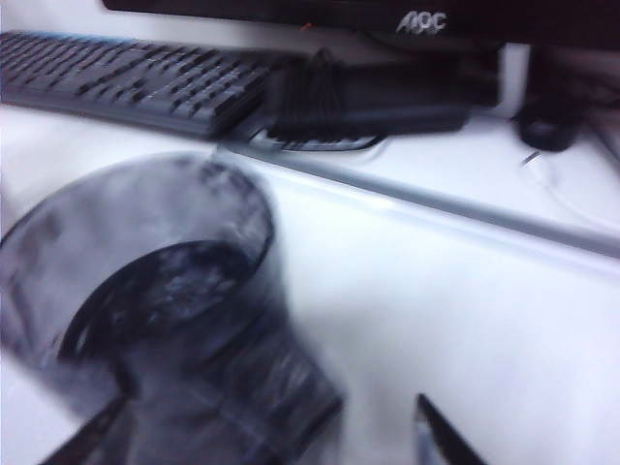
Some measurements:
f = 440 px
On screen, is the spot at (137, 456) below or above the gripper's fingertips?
below
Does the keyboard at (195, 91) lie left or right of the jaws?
left
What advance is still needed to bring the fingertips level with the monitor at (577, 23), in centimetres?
16.3 centimetres
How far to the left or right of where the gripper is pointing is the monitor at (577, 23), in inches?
right by 5.0 inches
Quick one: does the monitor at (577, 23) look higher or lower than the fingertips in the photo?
higher
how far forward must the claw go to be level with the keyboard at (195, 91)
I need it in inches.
11.6 inches
